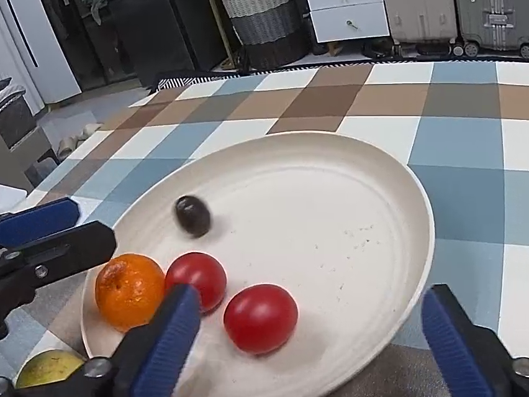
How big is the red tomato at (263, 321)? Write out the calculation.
True size ≈ 3.0 cm
Endpoints: (243, 290), (280, 346)
Apparent size = √((280 − 243)² + (346 − 290)²) = 67 px
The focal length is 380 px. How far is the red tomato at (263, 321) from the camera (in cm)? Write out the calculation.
Depth = focal length × true size ÷ apparent size = 380 × 3.0 ÷ 67 = 17.0 cm
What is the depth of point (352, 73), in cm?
40.1
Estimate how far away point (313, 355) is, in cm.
16.2
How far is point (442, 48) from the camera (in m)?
1.634
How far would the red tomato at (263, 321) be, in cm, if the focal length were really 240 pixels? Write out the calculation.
Depth = focal length × true size ÷ apparent size = 240 × 3.0 ÷ 67 = 10.7 cm
